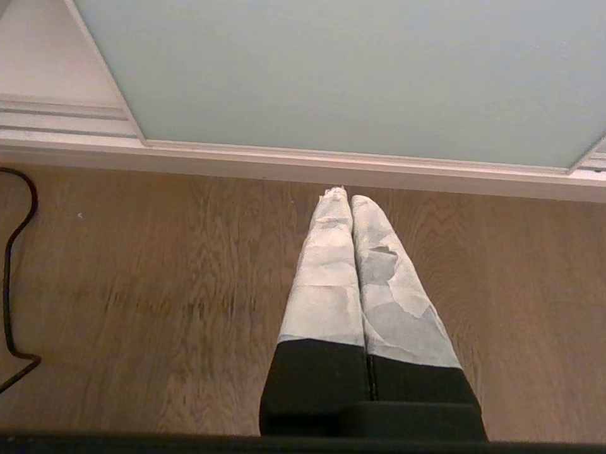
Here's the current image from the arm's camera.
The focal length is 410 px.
how far away is the door located at (358,69) from the camera in this shot

0.585 metres, roughly.

I need the actual distance from the door located at (358,69) to pixel (546,258), not the on-screen one.

I get 0.545 metres.

What distance separates pixel (546,258) from the camera?

I'd estimate 0.801 metres.

Which one is deeper in the image, pixel (150,291) or pixel (368,85)?

Pixel (150,291) is the more distant one.

Pixel (581,64) is how far from the camera?

It's 0.550 metres away.

If I'm looking through this camera, how far away is pixel (93,29)?

It's 0.556 metres away.

Work out how far pixel (245,136) is from the camera's viewpoint.

Close to 0.753 metres.

